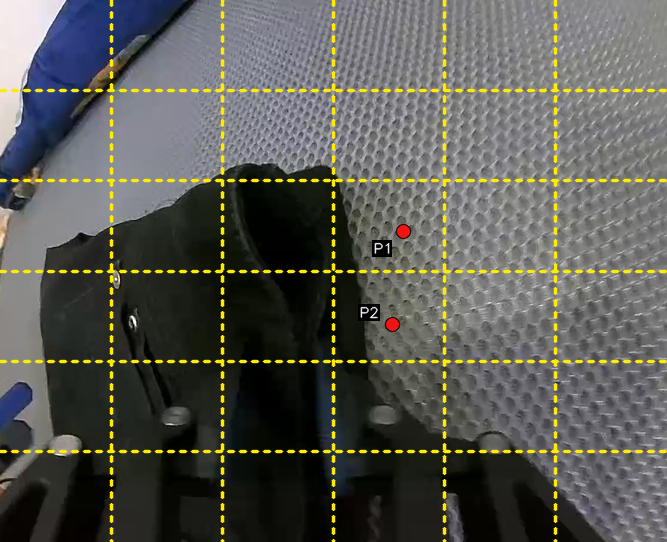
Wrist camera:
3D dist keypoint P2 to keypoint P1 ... 3.6 centimetres
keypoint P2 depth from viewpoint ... 13.9 centimetres
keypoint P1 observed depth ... 14.1 centimetres
